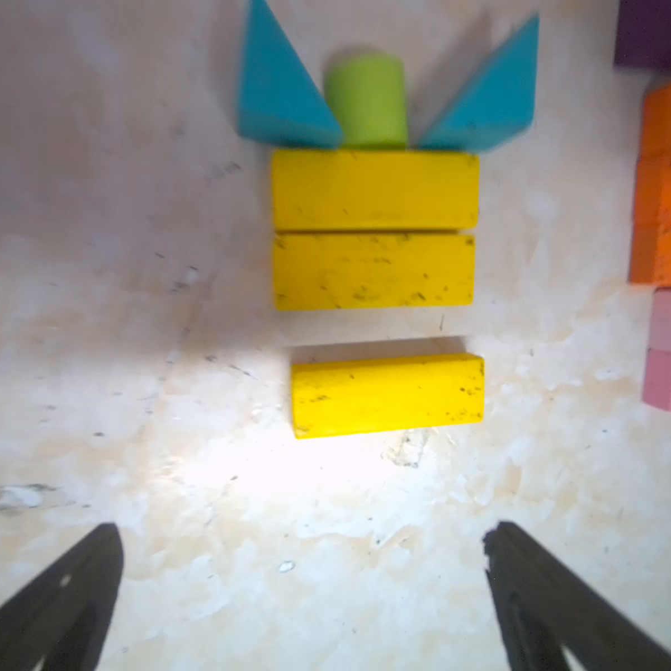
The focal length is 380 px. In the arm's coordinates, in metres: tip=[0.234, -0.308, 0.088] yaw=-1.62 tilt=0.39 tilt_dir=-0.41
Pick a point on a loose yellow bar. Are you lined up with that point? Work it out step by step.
Loose yellow bar: at (388, 395)
Spot straight below the gripper: (277, 424)
Gap right in the picture ≈ 0.049 m
Gap up in the picture ≈ 0.015 m
Picture right, in the arm's axes = (cos(yaw), sin(yaw)) = (cos(-1.62), sin(-1.62)) = (-0.049, -0.999)
Picture up, in the arm's axes = (-sin(yaw), cos(yaw)) = (0.999, -0.049)
Move = gap right × picture right + gap up × picture up = 0.049 × (-0.049, -0.999) + 0.015 × (0.999, -0.049) = (0.013, -0.050) m
New position = tip + move = (0.234, -0.308) + (0.013, -0.050) = (0.247, -0.358) m
Distance to move = √(0.013² + (-0.050)²) = 0.052 m
Lined up (within 0.02 m)? 0.052 ≥ 0.02, so no
